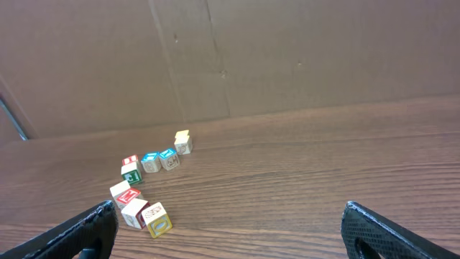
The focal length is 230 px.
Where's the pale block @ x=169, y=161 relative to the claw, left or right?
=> left
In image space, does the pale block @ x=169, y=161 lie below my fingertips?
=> no
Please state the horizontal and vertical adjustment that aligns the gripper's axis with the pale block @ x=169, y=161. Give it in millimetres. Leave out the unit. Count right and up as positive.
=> -119, -184
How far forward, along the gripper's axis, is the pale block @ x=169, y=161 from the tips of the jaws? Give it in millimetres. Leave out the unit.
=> 328
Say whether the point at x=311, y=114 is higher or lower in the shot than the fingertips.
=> higher
